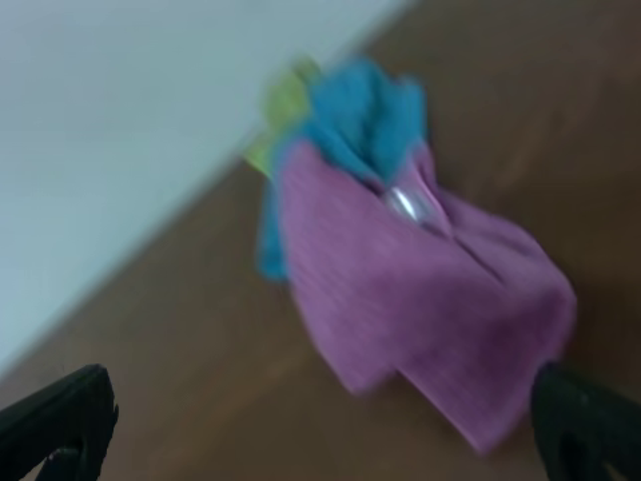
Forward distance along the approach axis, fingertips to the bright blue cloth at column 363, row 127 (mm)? It's 294 mm.
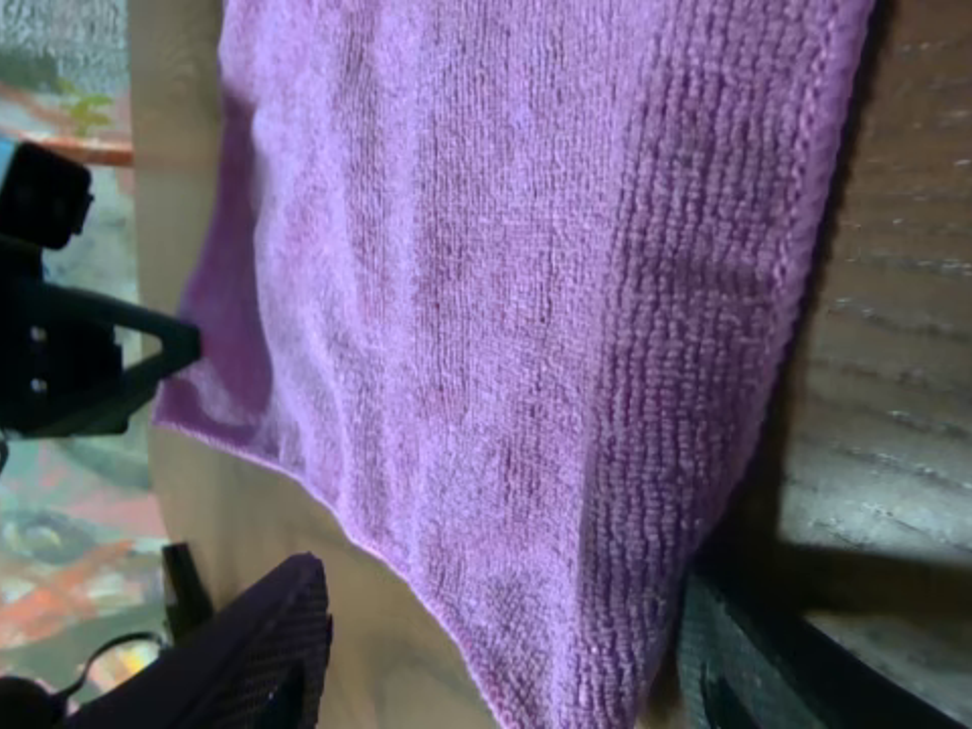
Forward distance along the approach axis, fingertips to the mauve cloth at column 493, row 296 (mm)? It's 53 mm.
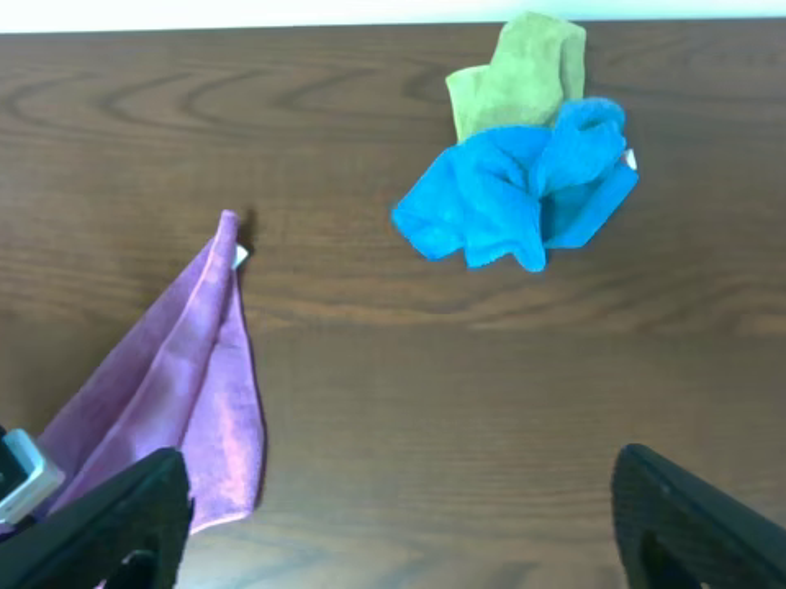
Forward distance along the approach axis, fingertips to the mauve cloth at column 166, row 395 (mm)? It's 298 mm.
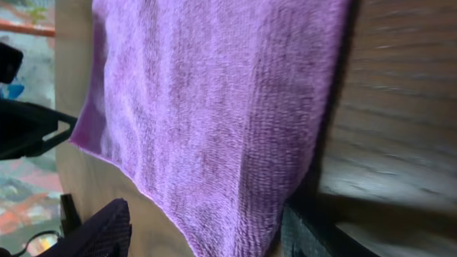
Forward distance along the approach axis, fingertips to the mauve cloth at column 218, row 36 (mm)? It's 56 mm.
